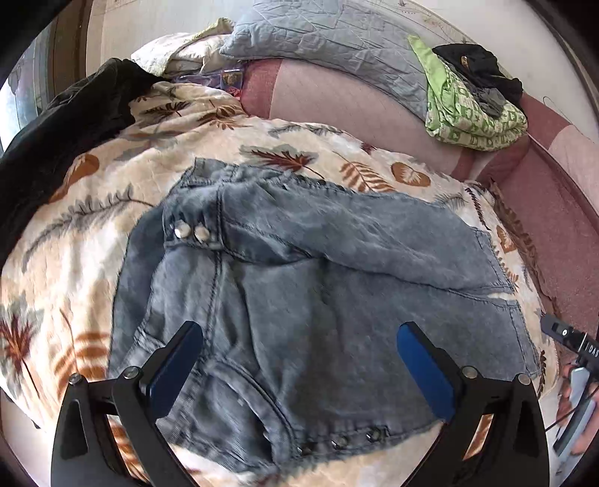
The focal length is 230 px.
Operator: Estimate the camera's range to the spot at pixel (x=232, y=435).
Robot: 11.5 centimetres.
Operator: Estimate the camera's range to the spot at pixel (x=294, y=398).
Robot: 13.9 centimetres.
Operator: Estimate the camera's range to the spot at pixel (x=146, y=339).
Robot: 14.7 centimetres.
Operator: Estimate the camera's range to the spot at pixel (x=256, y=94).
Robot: 49.8 centimetres.
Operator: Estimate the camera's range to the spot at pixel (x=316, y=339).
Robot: 17.7 centimetres.
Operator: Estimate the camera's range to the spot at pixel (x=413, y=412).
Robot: 16.3 centimetres.
